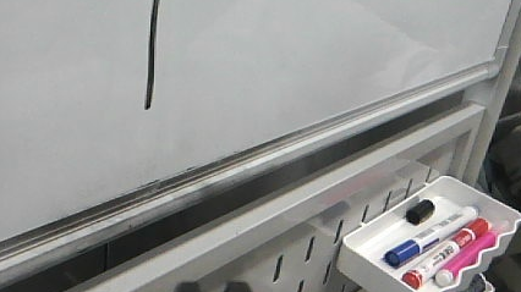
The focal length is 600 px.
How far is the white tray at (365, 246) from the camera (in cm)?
52.7
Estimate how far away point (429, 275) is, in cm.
49.2
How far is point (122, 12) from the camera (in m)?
0.230
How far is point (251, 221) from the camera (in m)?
0.362
